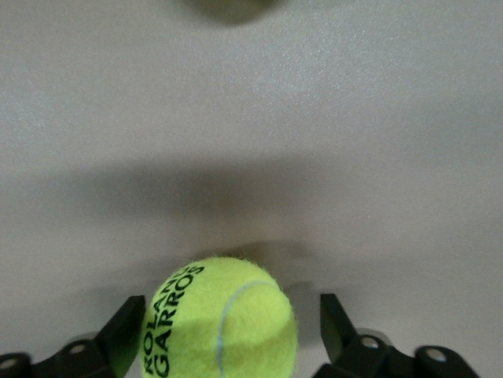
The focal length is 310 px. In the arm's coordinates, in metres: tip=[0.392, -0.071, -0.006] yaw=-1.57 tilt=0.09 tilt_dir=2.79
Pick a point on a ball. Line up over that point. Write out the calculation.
Ball: at (221, 323)
Where the gripper would land: (233, 298)
Offset right in the picture ~ 0.000 m
Offset up in the picture ~ 0.019 m, ignoring height (the point only appears below the landing spot because of the viewpoint)
Picture right, in the arm's axes = (cos(yaw), sin(yaw)) = (cos(-1.57), sin(-1.57)) = (0.001, -1.000)
Picture up, in the arm's axes = (-sin(yaw), cos(yaw)) = (1.000, 0.001)
Move = offset right * picture right + offset up * picture up = 0.000 * (0.001, -1.000) + 0.019 * (1.000, 0.001) = (0.019, 0.000) m
New position = tip + move = (0.392, -0.071) + (0.019, 0.000) = (0.411, -0.071) m
Distance to move = sqrt(0.019**2 + 0.000**2) = 0.019 m
Lined up already (within 0.02 m)? 0.019 < 0.02, so yes
